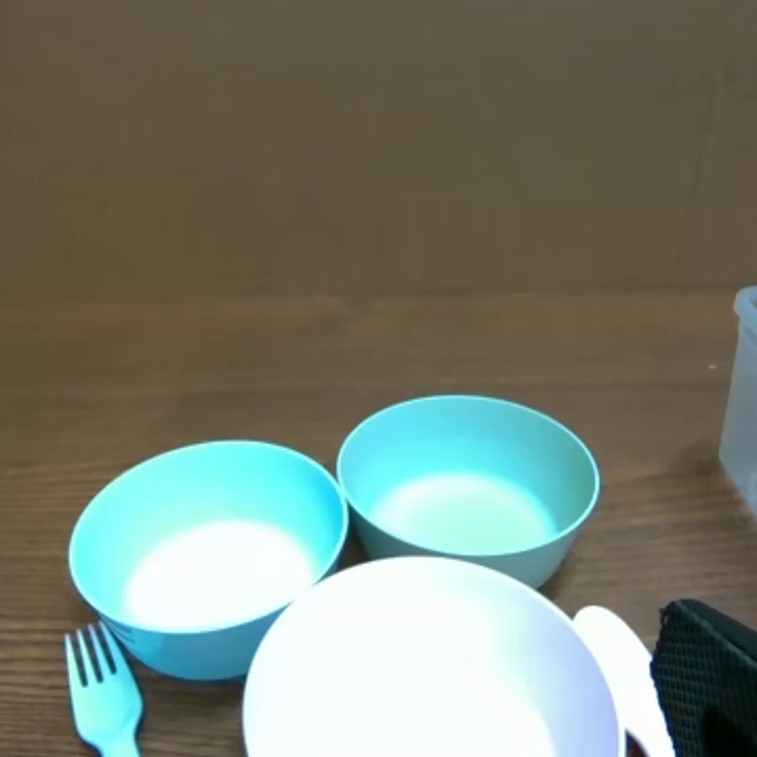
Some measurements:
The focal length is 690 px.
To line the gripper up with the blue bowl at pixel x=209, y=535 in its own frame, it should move 2 inches left and 6 inches down.
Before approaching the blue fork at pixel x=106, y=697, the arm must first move 3 inches left and 6 inches down.
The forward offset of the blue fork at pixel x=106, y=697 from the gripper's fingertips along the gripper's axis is 5 inches.
